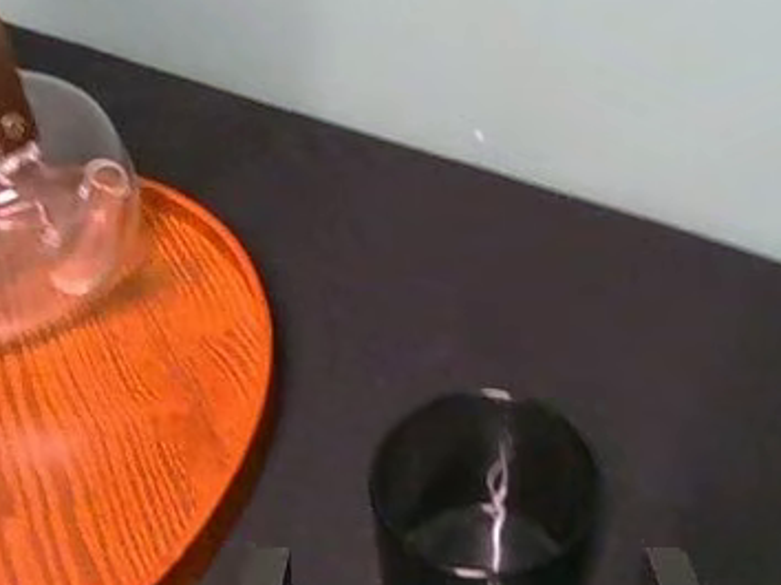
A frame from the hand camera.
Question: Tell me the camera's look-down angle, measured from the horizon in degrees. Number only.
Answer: 39

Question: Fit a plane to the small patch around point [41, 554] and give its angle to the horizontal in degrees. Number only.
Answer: 1

